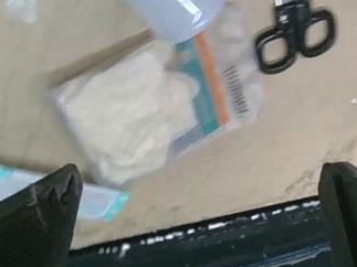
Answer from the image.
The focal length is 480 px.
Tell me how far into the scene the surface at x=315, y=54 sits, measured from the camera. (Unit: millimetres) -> approx. 321 millimetres
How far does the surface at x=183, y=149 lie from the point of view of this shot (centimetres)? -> approx. 32.9 centimetres
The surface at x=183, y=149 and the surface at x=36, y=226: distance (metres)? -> approx. 0.211 metres
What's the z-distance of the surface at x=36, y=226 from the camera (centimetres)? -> approx. 12.1 centimetres
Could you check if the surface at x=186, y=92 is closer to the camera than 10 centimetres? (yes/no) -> no
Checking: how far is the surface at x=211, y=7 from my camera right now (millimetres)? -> approx. 231 millimetres
